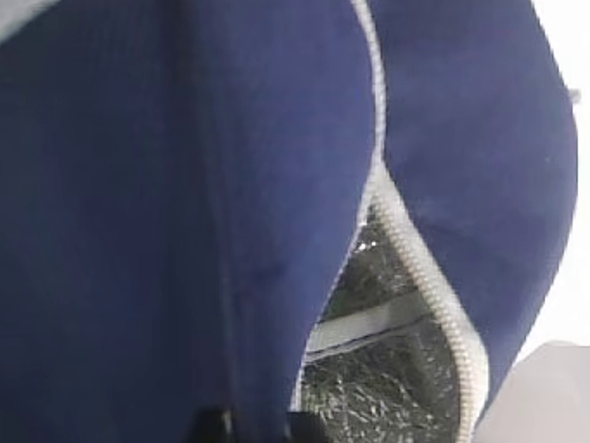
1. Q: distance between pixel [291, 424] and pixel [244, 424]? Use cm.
0.8 cm
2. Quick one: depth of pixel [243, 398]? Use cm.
10.3 cm
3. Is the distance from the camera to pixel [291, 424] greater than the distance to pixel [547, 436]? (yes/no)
No
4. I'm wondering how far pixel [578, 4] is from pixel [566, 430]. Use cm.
83.9 cm
